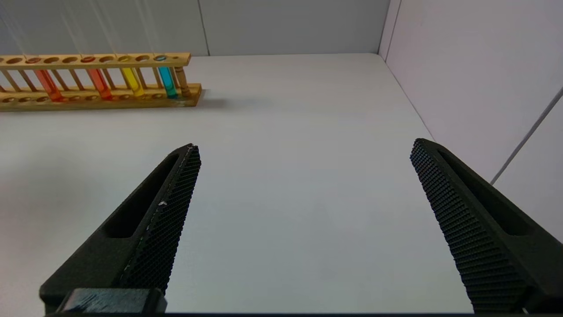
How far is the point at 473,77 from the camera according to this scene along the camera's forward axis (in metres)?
0.376

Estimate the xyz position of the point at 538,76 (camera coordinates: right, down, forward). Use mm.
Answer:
(255, -86, 285)

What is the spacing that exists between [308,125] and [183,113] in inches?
8.82

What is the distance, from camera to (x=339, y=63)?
701 millimetres

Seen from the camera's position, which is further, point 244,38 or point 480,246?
point 244,38

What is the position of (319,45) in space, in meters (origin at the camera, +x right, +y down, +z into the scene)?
(0.089, -0.295, 0.723)

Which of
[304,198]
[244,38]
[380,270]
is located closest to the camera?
[380,270]

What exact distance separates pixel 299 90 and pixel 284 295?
433mm

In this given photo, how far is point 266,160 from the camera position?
1.342ft

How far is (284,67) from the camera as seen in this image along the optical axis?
2.208 ft

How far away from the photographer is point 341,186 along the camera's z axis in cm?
37.0

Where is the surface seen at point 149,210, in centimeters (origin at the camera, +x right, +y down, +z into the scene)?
(-3.8, 1.4, 8.0)

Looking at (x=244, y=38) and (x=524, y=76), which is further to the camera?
(x=244, y=38)

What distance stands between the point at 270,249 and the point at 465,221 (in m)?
0.216

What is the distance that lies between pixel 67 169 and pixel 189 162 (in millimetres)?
348

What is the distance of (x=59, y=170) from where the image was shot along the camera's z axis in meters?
0.359

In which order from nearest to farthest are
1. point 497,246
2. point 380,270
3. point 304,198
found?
1. point 497,246
2. point 380,270
3. point 304,198

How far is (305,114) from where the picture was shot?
51.1cm

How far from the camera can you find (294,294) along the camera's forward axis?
0.242 meters

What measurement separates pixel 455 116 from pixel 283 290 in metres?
0.348

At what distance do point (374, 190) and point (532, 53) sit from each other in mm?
217

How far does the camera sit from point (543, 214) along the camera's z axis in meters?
0.273
